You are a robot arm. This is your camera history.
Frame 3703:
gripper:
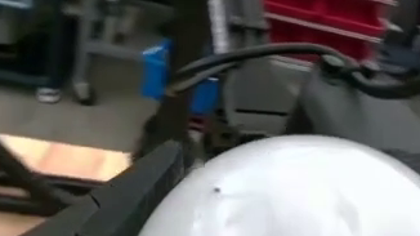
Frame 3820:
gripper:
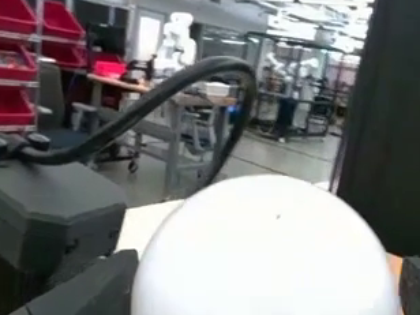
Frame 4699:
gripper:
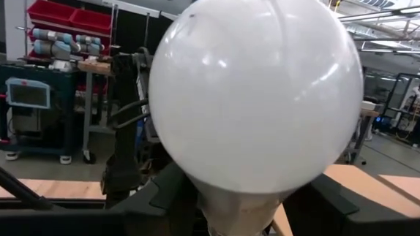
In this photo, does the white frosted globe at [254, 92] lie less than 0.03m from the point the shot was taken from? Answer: no
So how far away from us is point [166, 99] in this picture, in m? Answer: 0.06m
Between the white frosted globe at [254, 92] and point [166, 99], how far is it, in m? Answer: 0.02m
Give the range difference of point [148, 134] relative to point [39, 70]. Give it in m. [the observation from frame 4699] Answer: -1.72m
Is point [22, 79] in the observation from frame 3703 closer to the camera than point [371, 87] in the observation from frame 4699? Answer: yes
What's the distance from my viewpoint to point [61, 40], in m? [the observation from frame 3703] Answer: 2.42m
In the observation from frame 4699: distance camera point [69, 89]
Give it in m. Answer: 2.10m
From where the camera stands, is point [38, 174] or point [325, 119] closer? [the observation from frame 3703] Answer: point [325, 119]
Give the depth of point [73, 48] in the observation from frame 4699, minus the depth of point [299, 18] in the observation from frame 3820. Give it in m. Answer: -3.65m
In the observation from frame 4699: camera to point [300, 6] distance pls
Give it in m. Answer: 0.06m
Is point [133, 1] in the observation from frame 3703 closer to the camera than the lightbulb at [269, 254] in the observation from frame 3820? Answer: no
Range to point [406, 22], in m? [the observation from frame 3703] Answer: 3.44m
